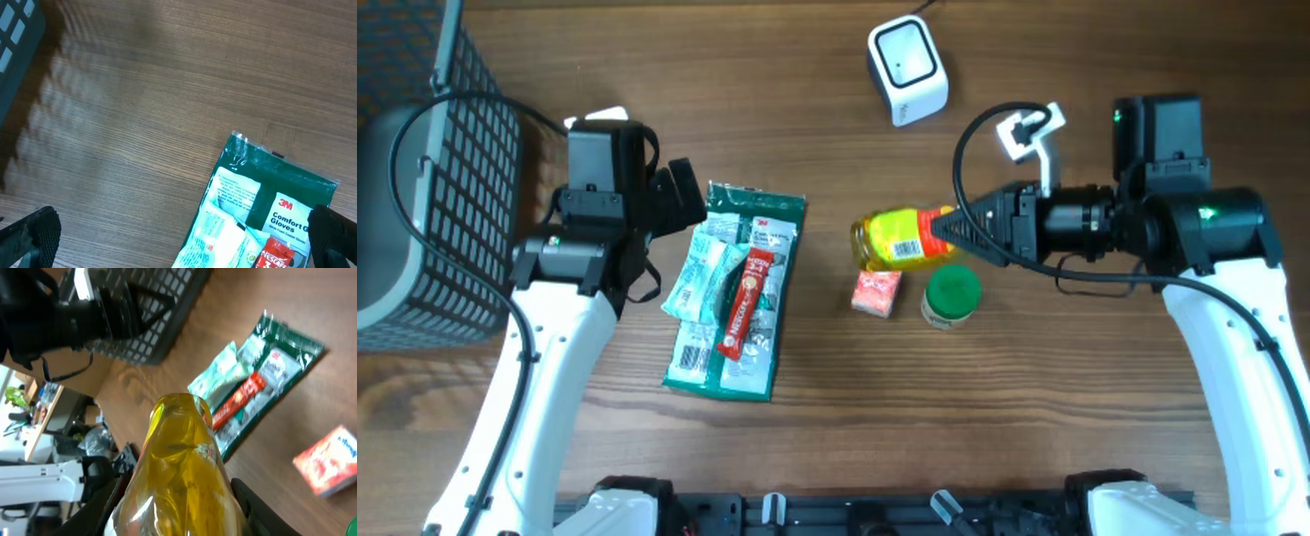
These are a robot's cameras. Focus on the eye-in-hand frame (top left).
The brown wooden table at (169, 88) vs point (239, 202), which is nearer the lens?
point (239, 202)
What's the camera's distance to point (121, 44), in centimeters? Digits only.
34
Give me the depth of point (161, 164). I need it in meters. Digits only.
0.29
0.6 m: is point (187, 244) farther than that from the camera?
No.
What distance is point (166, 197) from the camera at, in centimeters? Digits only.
28
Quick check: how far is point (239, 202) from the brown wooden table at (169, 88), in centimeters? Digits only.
17
